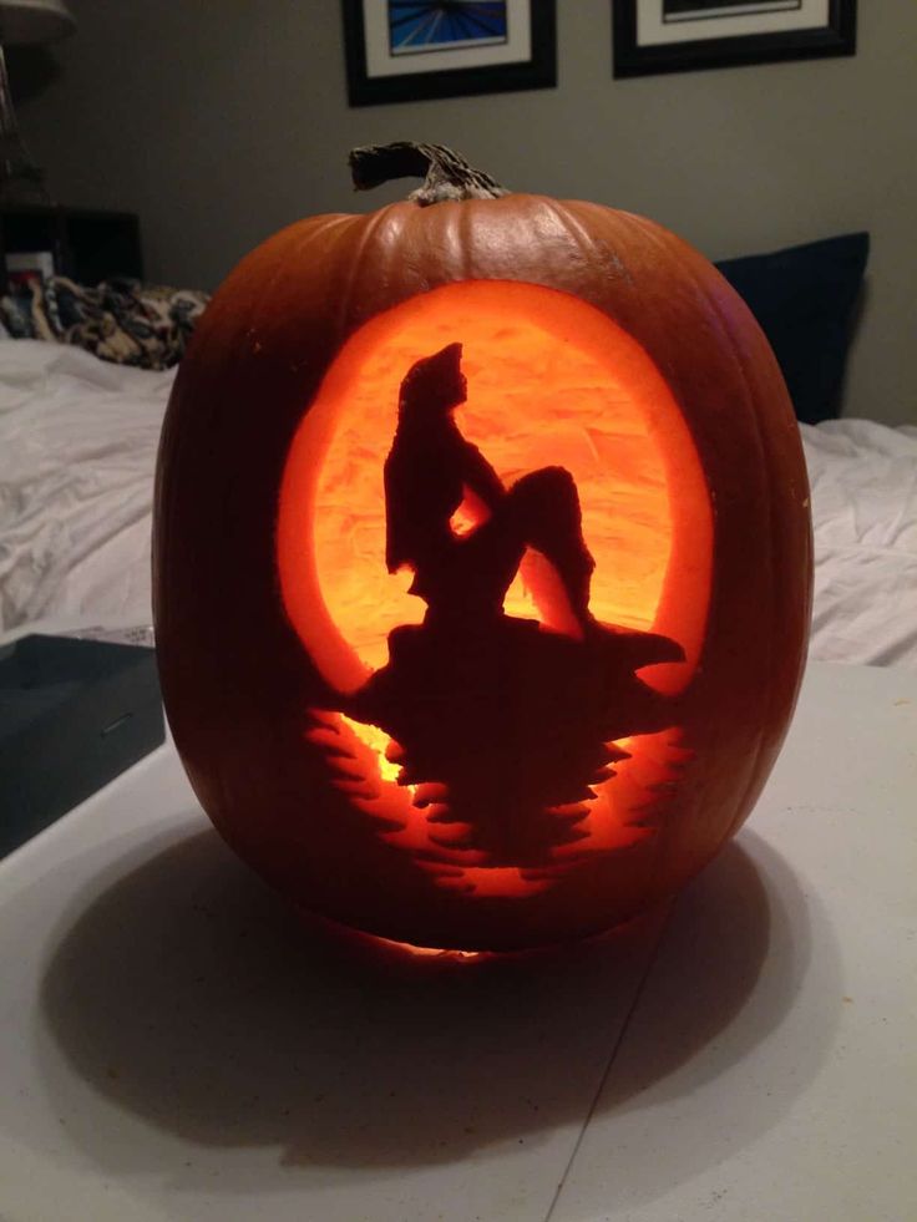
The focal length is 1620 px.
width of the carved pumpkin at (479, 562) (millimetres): 272
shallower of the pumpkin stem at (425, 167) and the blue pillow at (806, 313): pumpkin stem
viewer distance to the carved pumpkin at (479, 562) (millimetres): 645
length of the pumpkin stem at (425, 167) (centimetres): 7.4
